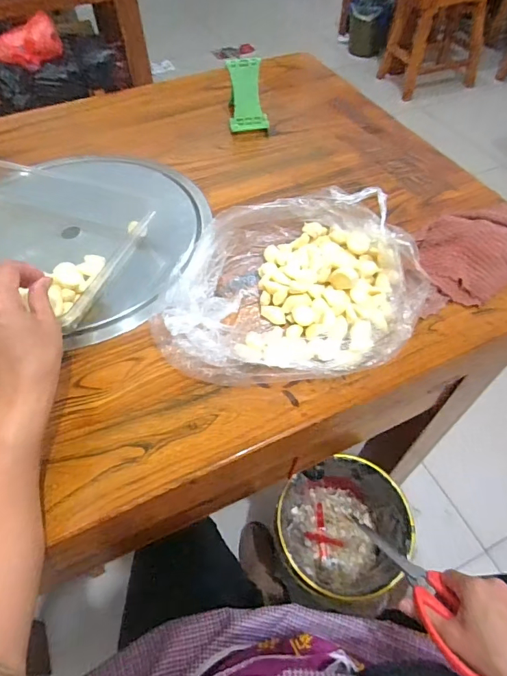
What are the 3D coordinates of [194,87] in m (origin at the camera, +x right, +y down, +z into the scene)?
(-0.117, -0.494, 0.846)

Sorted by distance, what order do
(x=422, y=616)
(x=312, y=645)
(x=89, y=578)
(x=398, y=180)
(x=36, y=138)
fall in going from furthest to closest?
(x=89, y=578) > (x=36, y=138) > (x=398, y=180) > (x=312, y=645) > (x=422, y=616)

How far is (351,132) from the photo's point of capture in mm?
753

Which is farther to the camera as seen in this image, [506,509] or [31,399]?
[506,509]

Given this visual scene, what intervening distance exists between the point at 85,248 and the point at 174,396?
28.8 centimetres

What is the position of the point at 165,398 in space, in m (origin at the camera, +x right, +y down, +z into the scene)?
(-0.092, 0.063, 0.449)

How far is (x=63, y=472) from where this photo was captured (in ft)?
1.331

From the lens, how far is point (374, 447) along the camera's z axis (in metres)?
0.974

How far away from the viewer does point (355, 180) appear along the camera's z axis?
2.181 feet

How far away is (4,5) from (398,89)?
201.1 cm

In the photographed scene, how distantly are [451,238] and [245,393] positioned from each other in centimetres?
31.9

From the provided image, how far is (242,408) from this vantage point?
43.9 cm

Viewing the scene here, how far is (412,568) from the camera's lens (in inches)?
18.56

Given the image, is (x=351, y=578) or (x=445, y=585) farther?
(x=351, y=578)

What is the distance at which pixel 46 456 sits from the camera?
0.412 metres

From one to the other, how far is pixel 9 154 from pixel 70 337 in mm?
444

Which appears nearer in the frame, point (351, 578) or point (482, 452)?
point (351, 578)

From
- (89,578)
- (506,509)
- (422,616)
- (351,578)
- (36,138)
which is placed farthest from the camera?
(506,509)

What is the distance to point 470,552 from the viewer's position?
3.594 feet

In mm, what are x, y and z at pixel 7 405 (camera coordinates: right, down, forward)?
(-199, 55, 348)

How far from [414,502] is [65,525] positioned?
107.5cm

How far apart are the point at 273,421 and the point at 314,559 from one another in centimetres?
61.7

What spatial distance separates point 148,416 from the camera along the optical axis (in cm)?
43.9
